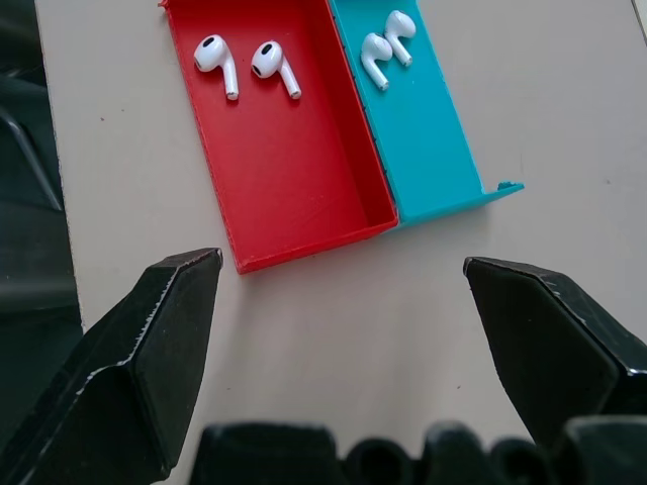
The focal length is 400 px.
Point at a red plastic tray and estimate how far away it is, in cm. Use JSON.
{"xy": [295, 166], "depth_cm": 20.0}
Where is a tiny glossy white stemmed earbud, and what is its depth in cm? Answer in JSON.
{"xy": [212, 55], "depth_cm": 18.7}
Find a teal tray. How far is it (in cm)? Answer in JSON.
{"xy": [435, 179], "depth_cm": 21.4}
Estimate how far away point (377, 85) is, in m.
0.22
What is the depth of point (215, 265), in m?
0.10
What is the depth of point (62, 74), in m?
0.18
